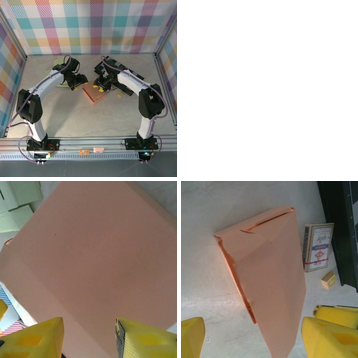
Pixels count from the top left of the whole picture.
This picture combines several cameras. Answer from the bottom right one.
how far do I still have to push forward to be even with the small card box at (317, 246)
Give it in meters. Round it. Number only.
0.19
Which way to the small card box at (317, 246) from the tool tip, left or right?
right
